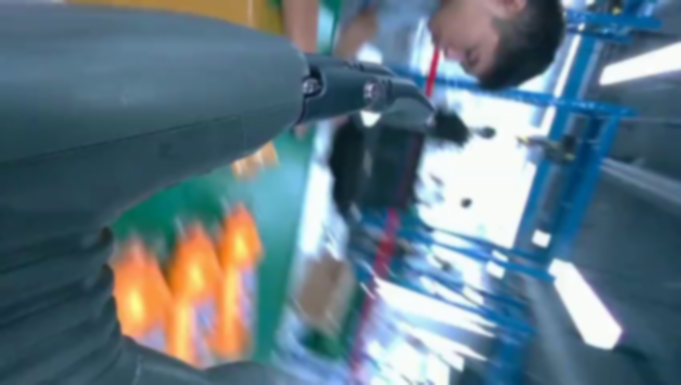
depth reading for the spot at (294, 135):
75cm
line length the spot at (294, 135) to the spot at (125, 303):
47cm
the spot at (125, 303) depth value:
37cm
